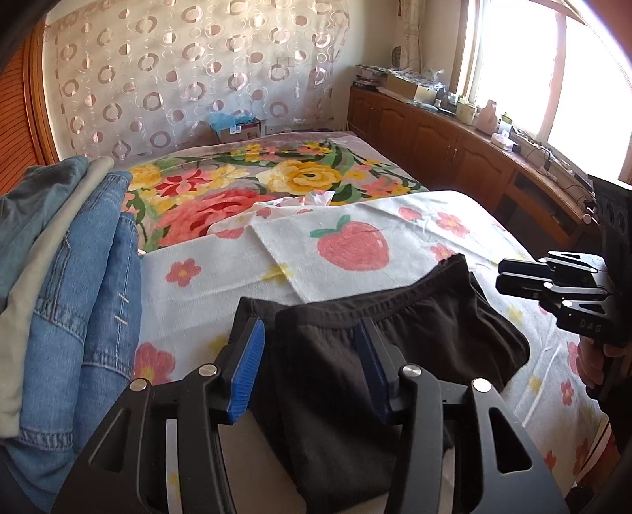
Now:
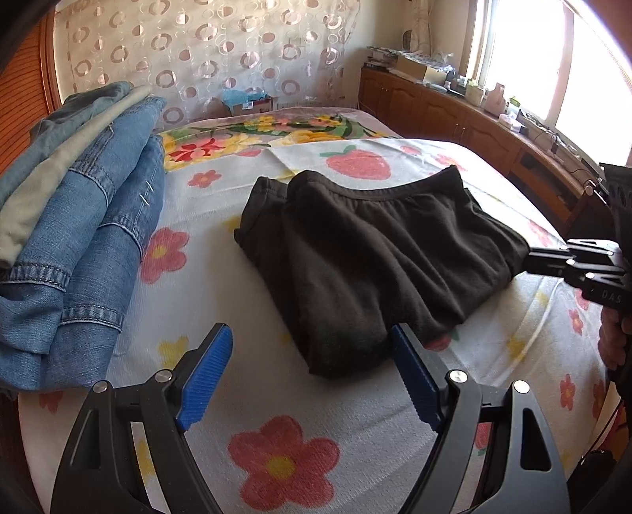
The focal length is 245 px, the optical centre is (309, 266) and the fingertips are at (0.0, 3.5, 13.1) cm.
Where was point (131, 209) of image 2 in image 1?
[109, 340]
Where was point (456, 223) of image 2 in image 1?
[457, 338]
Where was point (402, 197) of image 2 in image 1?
[402, 308]
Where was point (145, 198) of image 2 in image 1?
[121, 317]
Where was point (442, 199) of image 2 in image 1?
[445, 303]
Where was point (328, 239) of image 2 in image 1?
[321, 393]
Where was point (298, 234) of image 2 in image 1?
[291, 394]
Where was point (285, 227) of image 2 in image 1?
[276, 374]
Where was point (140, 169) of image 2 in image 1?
[110, 277]
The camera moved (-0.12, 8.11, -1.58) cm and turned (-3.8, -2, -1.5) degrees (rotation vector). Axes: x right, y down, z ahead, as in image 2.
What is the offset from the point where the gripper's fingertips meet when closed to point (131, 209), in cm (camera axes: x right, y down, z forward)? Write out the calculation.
In image 1: (109, 340)
Lens distortion: too large to triangulate
Estimated depth ≈ 14.3 cm
Right of the camera ≈ -13.3 cm
Down from the camera ≈ -4.2 cm
From the fingertips = (right, down, depth) - fingertips = (-13.3, -4.2, 14.3) - (0.0, 3.5, 13.1) = (-13.3, -7.7, 1.2) cm
Would closing now pinch that exact spot? no
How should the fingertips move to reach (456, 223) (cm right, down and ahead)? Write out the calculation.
In image 1: (457, 338)
Lens distortion: too large to triangulate
Estimated depth ≈ 17.8 cm
Right of the camera ≈ 12.4 cm
Down from the camera ≈ -3.6 cm
From the fingertips = (right, down, depth) - fingertips = (12.4, -3.6, 17.8) - (0.0, 3.5, 13.1) = (12.4, -7.1, 4.7) cm
Would closing now pinch that exact spot? no
